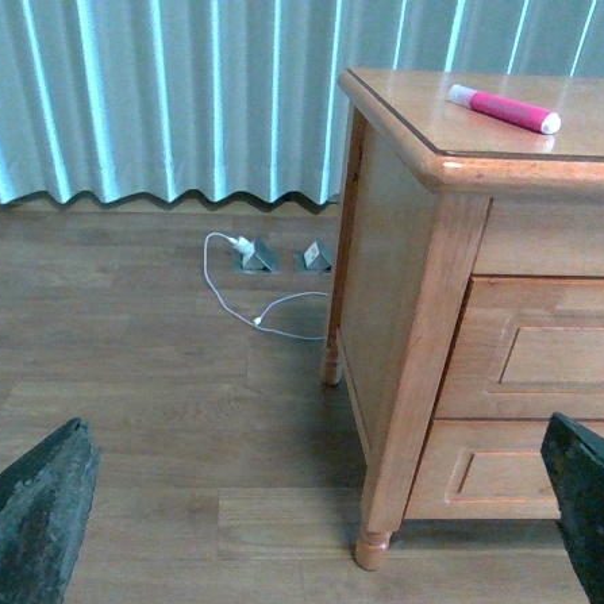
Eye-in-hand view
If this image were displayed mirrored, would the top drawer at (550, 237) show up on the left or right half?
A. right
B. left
B.
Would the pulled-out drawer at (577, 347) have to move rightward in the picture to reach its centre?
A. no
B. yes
A.
